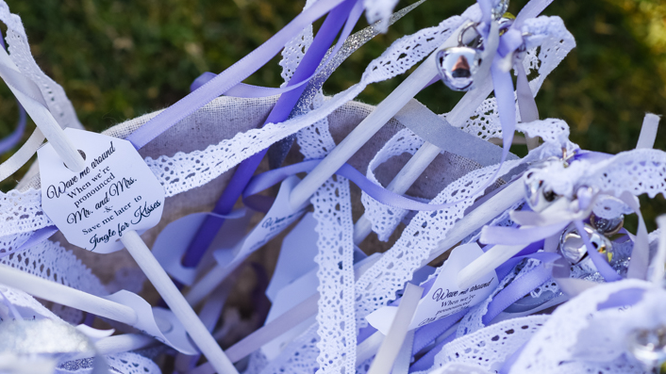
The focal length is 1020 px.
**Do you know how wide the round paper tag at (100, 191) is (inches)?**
About 2.2 in

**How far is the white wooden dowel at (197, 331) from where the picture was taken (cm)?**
About 43.3 cm

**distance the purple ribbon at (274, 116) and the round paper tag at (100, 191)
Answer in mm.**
About 81 mm

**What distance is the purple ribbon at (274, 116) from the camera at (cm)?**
About 42.9 cm

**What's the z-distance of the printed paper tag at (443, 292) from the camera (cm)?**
About 40.6 cm

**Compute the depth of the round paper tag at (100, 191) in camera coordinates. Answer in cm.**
About 41.2 cm

